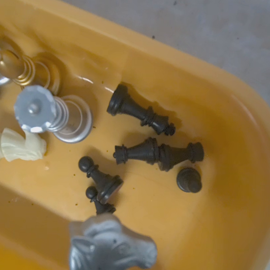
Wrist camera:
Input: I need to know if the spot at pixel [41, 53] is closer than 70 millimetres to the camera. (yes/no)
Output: No
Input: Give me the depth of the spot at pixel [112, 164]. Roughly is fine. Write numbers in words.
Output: One hundred sixty-two millimetres
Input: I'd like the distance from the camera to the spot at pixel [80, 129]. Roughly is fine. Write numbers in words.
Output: One hundred forty-seven millimetres
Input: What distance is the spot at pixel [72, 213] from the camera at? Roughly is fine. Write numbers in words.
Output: One hundred sixty-five millimetres
